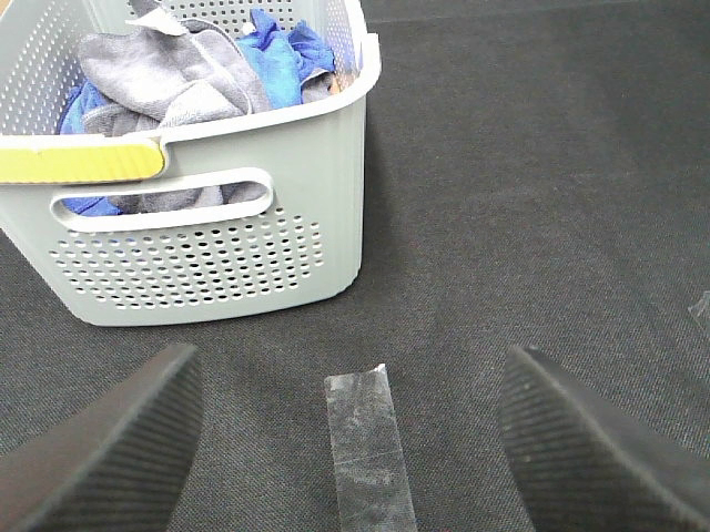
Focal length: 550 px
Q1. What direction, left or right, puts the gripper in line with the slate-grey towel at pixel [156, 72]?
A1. left

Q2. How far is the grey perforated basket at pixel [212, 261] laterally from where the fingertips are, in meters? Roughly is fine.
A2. 0.09 m left

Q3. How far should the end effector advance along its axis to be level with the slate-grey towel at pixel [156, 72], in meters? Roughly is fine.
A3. approx. 0.36 m

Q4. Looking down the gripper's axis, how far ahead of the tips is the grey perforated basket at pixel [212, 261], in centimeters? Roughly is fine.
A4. approx. 23 cm

